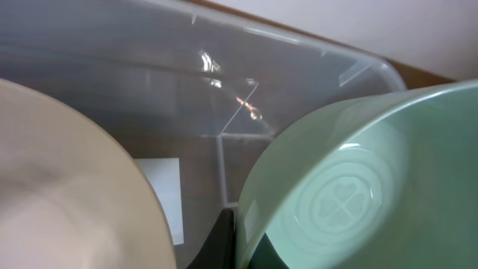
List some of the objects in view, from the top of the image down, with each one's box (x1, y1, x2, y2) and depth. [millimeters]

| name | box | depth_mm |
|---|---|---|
| clear plastic container | [0, 0, 406, 268] | 171 |
| beige bowl | [0, 80, 176, 269] | 150 |
| white paper | [135, 158, 184, 245] | 214 |

